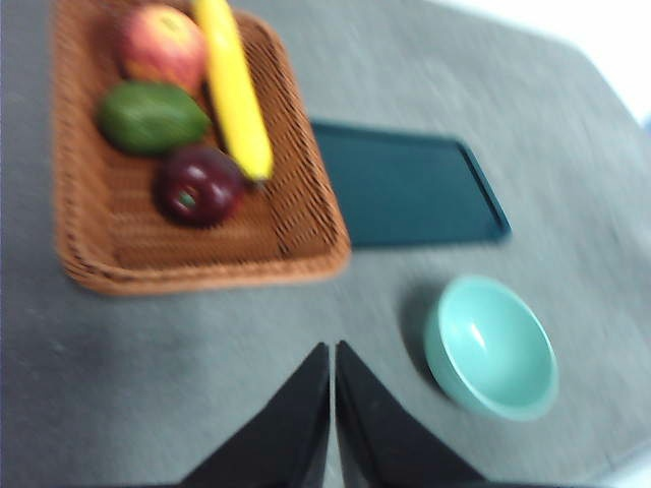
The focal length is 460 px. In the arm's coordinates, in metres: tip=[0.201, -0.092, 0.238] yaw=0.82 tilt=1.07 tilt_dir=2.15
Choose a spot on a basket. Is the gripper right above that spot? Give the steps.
Basket: at (103, 245)
Going straight down, the gripper lands: below the picture
Error right in the picture: about -0.091 m
Error up in the picture: about 0.138 m
Picture right, in the arm's axes = (cos(yaw), sin(yaw)) = (cos(0.82), sin(0.82)) = (0.682, 0.731)
Picture up, in the arm's axes = (-sin(yaw), cos(yaw)) = (-0.731, 0.682)
Move = error right * picture right + error up * picture up = -0.091 * (0.682, 0.731) + 0.138 * (-0.731, 0.682) = (-0.163, 0.028) m
Goal = tip + move = (0.201, -0.092) + (-0.163, 0.028) = (0.038, -0.064) m
Length of the move = sqrt((-0.163)^2 + 0.028^2) = 0.165 m
Lined up (within 0.02 m)? 0.165 >= 0.02, so no
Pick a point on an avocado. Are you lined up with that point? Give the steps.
Avocado: at (154, 116)
Going straight down, the gripper lands: below the picture
Error right in the picture: about -0.084 m
Error up in the picture: about 0.235 m
Picture right, in the arm's axes = (cos(yaw), sin(yaw)) = (cos(0.82), sin(0.82)) = (0.682, 0.731)
Picture up, in the arm's axes = (-sin(yaw), cos(yaw)) = (-0.731, 0.682)
Move = error right * picture right + error up * picture up = -0.084 * (0.682, 0.731) + 0.235 * (-0.731, 0.682) = (-0.229, 0.099) m
Goal = tip + move = (0.201, -0.092) + (-0.229, 0.099) = (-0.028, 0.007) m
Length of the move = sqrt((-0.229)^2 + 0.099^2) = 0.249 m
Lined up (within 0.02 m)? 0.249 >= 0.02, so no
